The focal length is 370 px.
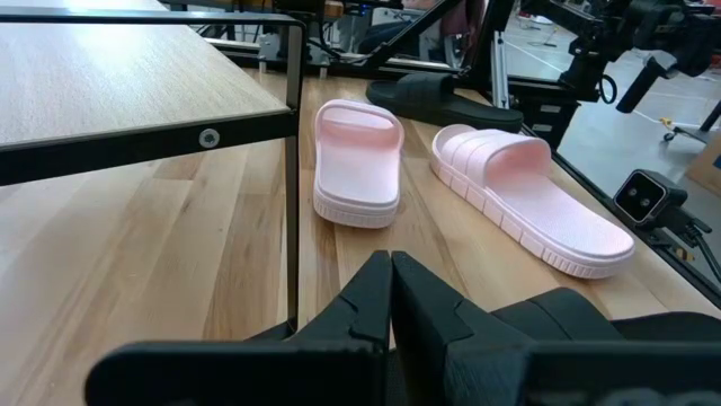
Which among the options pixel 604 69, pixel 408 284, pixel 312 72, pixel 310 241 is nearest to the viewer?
pixel 408 284

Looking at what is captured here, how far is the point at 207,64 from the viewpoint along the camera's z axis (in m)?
0.187

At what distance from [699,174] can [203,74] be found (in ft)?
9.528

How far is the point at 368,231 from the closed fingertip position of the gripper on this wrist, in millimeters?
223

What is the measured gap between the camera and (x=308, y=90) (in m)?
0.612

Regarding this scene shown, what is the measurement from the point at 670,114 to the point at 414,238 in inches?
134.35

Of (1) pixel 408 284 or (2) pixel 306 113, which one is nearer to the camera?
(1) pixel 408 284

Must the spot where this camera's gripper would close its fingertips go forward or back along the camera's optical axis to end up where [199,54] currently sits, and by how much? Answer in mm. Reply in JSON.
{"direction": "forward", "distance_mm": 90}

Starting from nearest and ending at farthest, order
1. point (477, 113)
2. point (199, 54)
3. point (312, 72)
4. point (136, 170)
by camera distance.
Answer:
point (199, 54) < point (136, 170) < point (477, 113) < point (312, 72)

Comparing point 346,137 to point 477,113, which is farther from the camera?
point 477,113

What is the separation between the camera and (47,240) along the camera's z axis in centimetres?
27.1

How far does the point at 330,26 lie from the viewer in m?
0.668

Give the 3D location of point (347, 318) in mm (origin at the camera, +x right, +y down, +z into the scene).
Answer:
(-3, 20, 66)

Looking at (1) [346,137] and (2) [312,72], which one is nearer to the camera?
(1) [346,137]

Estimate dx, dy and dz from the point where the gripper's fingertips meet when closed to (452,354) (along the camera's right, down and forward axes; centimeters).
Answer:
(0.3, 0.3, -5.4)

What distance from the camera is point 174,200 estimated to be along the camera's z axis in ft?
1.081

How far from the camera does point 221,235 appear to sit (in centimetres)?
30.2

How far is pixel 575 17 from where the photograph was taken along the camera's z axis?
763mm

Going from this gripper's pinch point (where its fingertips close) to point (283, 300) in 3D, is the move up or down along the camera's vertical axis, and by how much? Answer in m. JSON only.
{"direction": "down", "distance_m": 0.048}

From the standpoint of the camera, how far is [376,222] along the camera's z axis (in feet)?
1.068

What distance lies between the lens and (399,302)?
0.087 meters

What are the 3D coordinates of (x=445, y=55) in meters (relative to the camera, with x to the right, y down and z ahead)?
(0.172, -0.312, 0.755)

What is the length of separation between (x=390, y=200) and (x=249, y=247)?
0.125 m

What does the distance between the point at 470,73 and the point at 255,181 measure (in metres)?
0.531

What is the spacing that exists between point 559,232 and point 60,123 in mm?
360

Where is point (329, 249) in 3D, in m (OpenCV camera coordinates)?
(-0.028, 0.036, 0.306)

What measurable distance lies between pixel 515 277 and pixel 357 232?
141 mm
